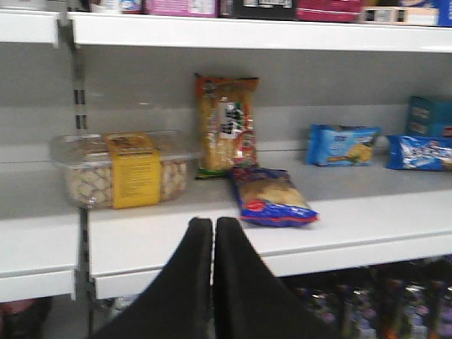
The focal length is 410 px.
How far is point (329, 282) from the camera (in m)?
0.73
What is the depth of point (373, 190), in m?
0.76
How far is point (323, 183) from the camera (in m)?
0.80
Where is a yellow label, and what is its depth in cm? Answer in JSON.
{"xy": [135, 159], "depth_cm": 63.0}
